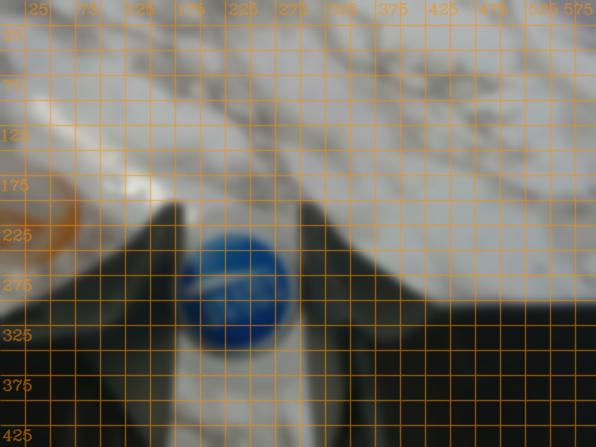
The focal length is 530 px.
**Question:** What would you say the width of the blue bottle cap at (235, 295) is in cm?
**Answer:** 2.8

